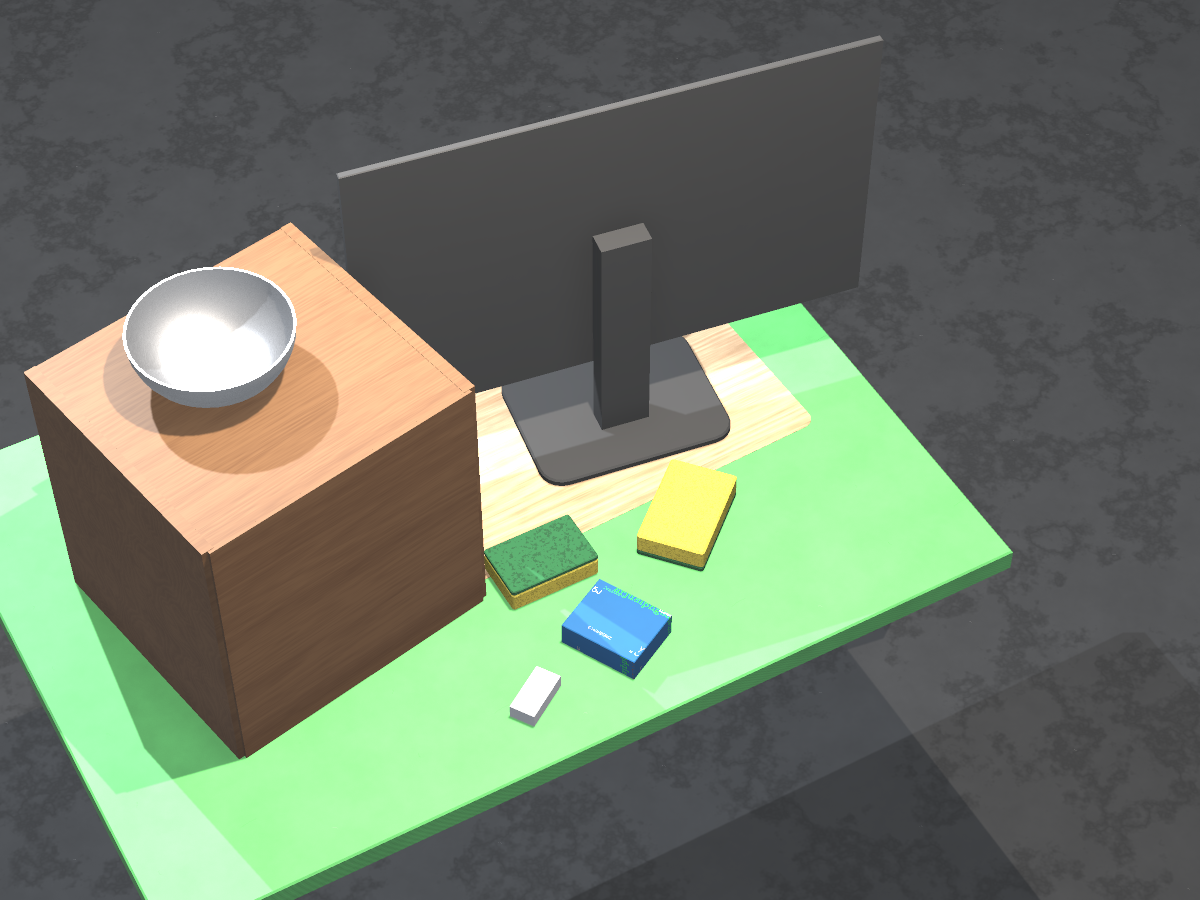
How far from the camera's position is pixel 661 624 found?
2655 mm

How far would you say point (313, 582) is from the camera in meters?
2.481

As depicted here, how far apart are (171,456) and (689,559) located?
1.925ft

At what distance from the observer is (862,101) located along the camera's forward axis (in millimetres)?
2669

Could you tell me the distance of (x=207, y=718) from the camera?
2598mm

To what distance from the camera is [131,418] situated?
245.0 centimetres

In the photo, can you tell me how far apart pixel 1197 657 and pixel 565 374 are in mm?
1312

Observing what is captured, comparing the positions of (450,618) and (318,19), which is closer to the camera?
(450,618)

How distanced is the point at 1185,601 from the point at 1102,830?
1.413 feet

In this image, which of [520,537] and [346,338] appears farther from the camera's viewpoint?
[520,537]

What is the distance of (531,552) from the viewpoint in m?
2.716

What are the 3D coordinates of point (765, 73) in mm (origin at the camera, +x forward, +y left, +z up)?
(2590, -163, 371)

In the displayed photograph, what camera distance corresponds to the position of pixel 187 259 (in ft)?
14.180

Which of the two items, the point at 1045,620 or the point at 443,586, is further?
the point at 1045,620

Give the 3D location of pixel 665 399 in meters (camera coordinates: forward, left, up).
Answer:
(2.883, -0.072, 0.055)

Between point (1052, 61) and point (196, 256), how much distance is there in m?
1.542

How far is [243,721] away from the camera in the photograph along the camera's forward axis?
8.338ft

